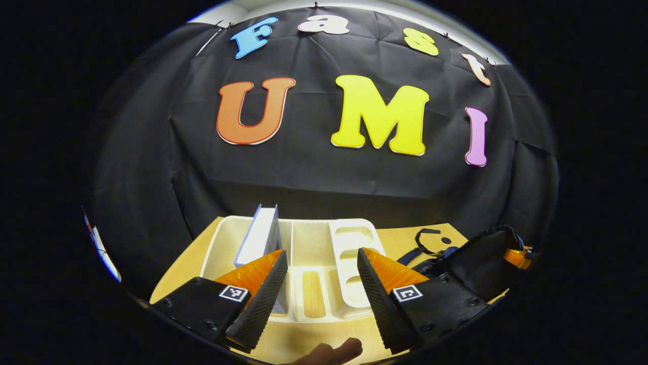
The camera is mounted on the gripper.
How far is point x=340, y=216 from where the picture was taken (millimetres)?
Roughly 581 mm.
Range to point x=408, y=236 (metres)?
Somewhere near 0.558 m.
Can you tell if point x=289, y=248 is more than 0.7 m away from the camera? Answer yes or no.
No
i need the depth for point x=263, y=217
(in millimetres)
Its depth is about 250 mm.
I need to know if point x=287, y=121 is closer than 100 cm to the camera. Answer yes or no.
Yes
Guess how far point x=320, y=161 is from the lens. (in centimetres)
51.7 cm from the camera.
